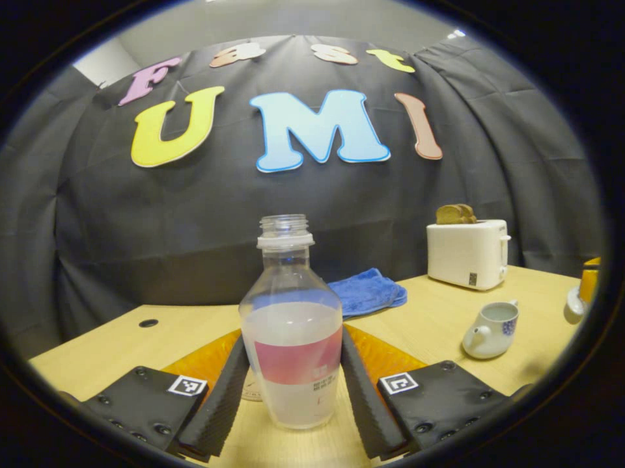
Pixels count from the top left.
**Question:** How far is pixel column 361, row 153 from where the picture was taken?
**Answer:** 51.3 centimetres

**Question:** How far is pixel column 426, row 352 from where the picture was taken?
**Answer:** 21.8 centimetres

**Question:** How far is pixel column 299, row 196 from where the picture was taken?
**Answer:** 50.2 centimetres

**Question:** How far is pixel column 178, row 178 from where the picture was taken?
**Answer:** 45.6 centimetres

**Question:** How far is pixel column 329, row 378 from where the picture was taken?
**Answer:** 9.6 centimetres

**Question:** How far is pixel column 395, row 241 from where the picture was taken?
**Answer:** 54.3 centimetres

